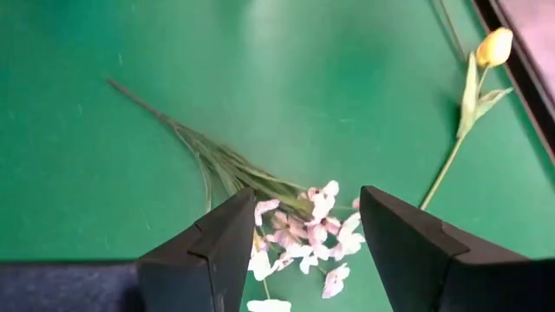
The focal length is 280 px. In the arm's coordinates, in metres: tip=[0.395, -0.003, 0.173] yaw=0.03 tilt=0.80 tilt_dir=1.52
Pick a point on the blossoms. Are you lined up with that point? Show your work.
Blossoms: pixel (303, 233)
Spot straight below the gripper: (274, 250)
Error right in the picture ≈ 0.024 m
Error up in the picture ≈ 0.012 m
Picture right, in the arm's axes = (cos(yaw), sin(yaw)) = (cos(0.03), sin(0.03)) = (1.000, 0.030)
Picture up, in the arm's axes = (-sin(yaw), cos(yaw)) = (-0.030, 1.000)
Move = error right × picture right + error up × picture up = 0.024 × (1.000, 0.030) + 0.012 × (-0.030, 1.000) = (0.024, 0.013) m
Target = tip + move = (0.395, -0.003) + (0.024, 0.013) = (0.419, 0.010) m
Distance to move = √(0.024² + 0.013²) = 0.027 m
Lined up (within 0.02 m)? 0.027 ≥ 0.02, so no
